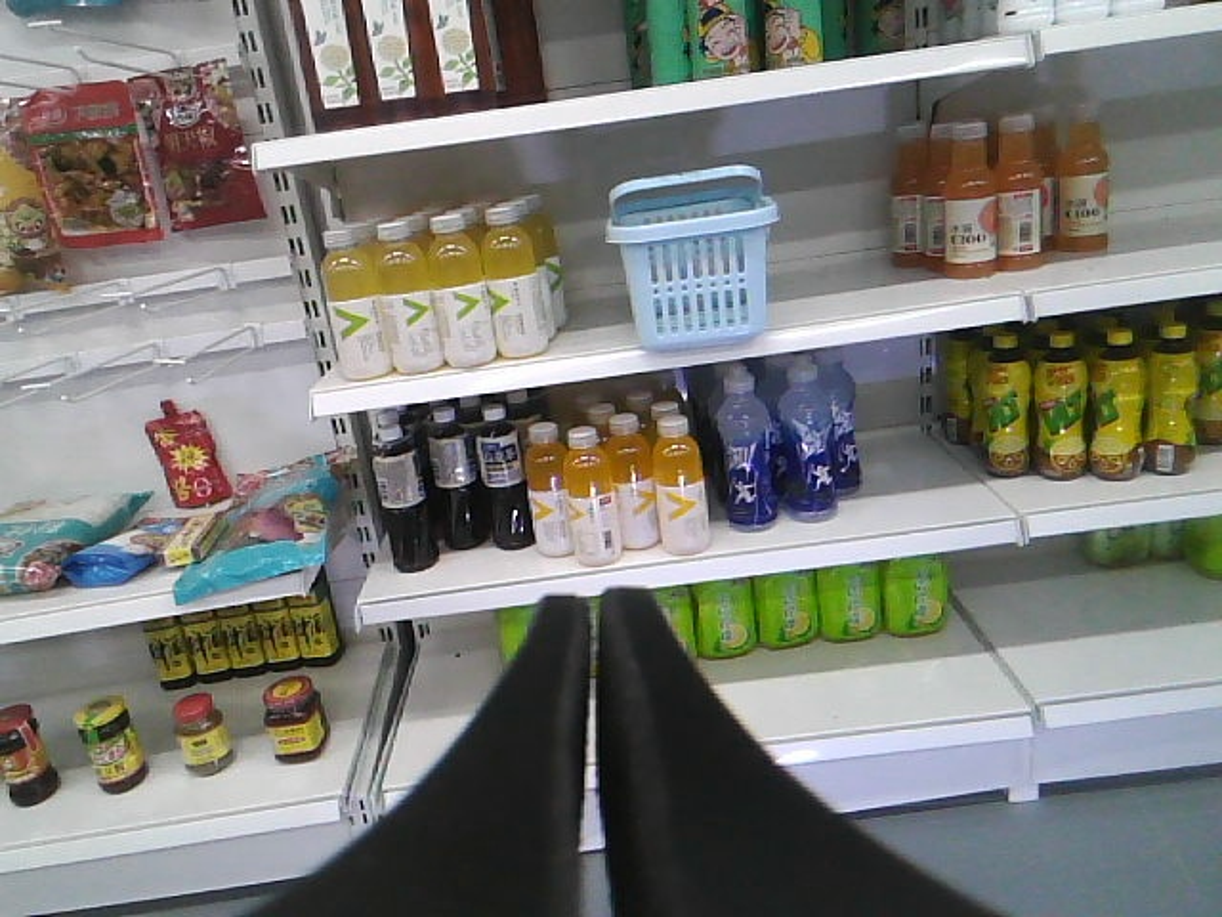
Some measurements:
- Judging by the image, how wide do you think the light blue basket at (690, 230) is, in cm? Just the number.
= 14.5
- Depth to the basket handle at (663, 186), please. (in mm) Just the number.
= 1021
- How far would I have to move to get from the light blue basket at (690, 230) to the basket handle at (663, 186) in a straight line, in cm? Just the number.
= 8.3
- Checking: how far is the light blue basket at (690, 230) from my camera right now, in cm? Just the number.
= 96.8
